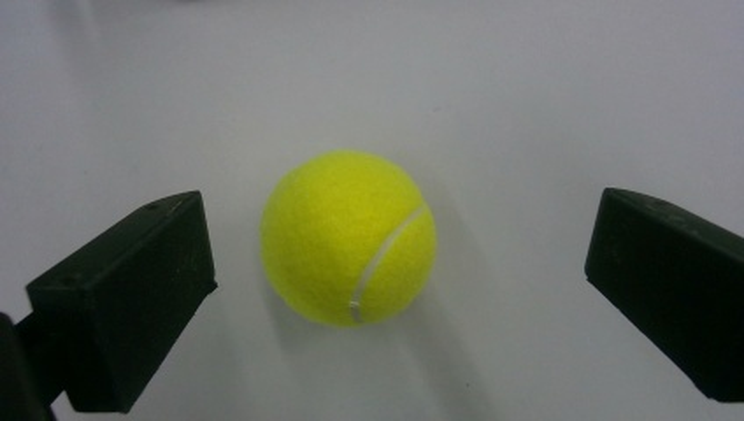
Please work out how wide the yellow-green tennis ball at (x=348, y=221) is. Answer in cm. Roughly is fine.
6 centimeters
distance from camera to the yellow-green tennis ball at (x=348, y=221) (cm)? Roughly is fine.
12 centimeters
